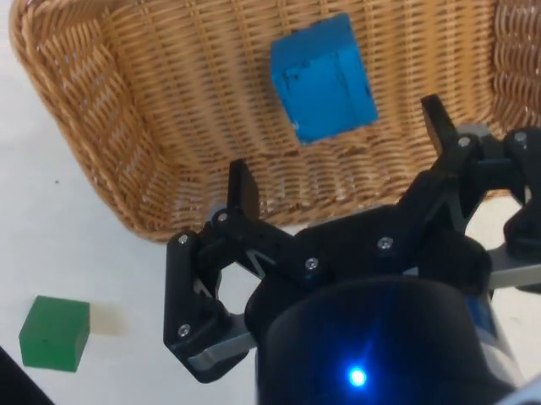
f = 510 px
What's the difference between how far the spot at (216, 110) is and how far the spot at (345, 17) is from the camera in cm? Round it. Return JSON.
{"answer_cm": 5}
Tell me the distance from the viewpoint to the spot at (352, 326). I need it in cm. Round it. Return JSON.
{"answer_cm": 11}
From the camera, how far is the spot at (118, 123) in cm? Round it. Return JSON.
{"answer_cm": 35}
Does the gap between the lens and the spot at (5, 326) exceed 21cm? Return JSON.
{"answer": true}
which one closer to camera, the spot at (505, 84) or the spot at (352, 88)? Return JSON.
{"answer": "spot at (352, 88)"}
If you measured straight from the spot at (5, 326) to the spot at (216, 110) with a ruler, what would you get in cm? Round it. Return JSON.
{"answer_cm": 35}
